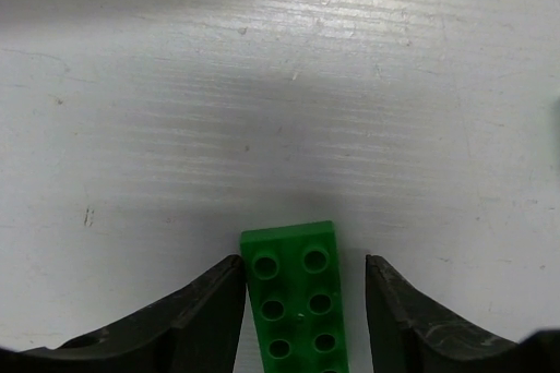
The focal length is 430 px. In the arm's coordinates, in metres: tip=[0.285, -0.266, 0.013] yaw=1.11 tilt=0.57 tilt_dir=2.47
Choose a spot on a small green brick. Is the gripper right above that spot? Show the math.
Small green brick: at (292, 264)
Where the gripper would land: (303, 264)
Gap right in the image ≈ -0.005 m
Gap up in the image ≈ 0.003 m
Image right, in the arm's axes = (cos(yaw), sin(yaw)) = (cos(1.11), sin(1.11)) = (0.445, 0.896)
Image up, in the arm's axes = (-sin(yaw), cos(yaw)) = (-0.896, 0.445)
Move = gap right × image right + gap up × image up = -0.005 × (0.445, 0.896) + 0.003 × (-0.896, 0.445) = (-0.005, -0.003) m
Goal = tip + move = (0.285, -0.266) + (-0.005, -0.003) = (0.280, -0.269) m
Distance to move = √((-0.005)² + (-0.003)²) = 0.006 m
Lined up (within 0.02 m)? 0.006 < 0.02, so yes
